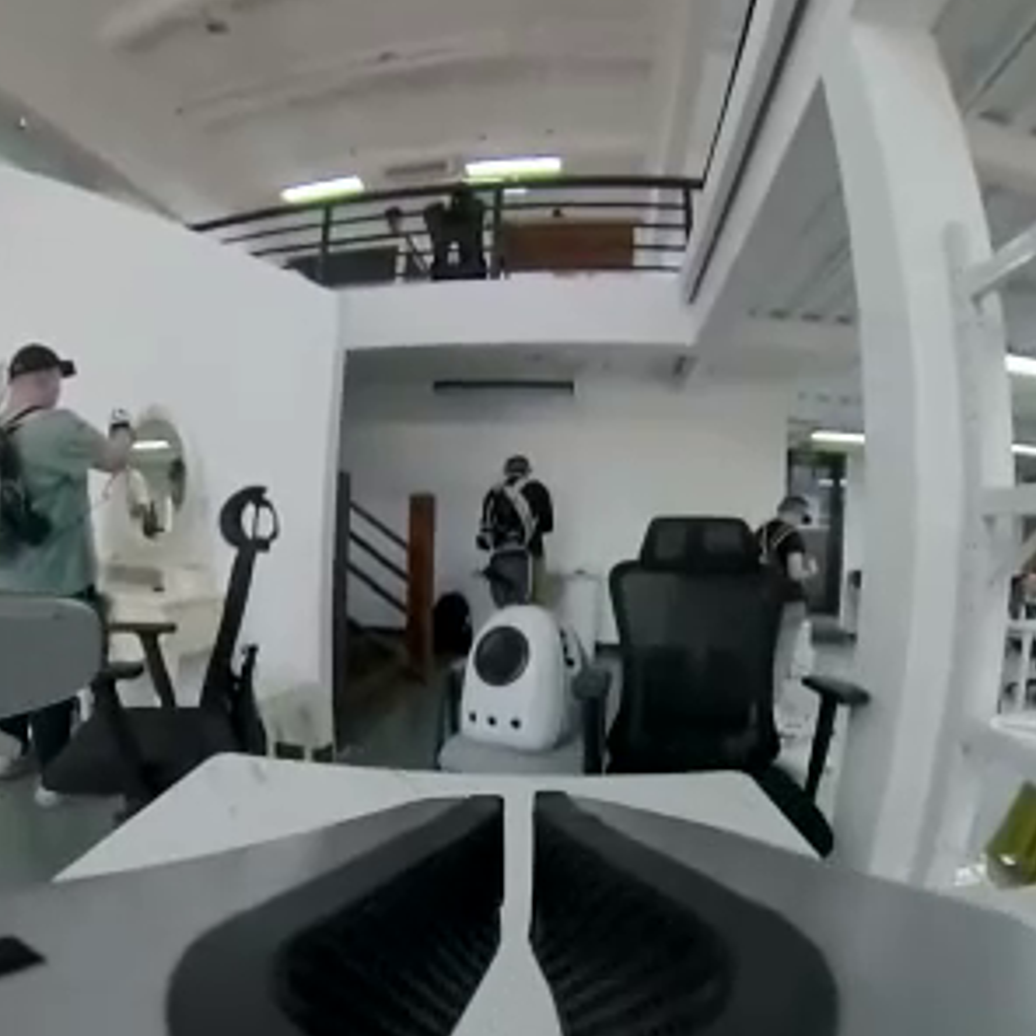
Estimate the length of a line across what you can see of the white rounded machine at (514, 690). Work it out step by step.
Actual size ≈ 39.1 cm
Edges: (514, 607), (514, 747)
Apparent size = 747 - 607 = 140 px
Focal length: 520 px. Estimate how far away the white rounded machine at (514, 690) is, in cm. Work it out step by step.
Depth = focal length · actual size / apparent size = 520 · 39.1 / 140 = 145.2 cm
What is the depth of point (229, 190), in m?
6.065
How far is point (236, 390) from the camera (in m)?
2.098
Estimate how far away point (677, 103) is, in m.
3.841
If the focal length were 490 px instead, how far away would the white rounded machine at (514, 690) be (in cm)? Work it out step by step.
Depth = focal length · actual size / apparent size = 490 · 39.1 / 140 = 136.8 cm
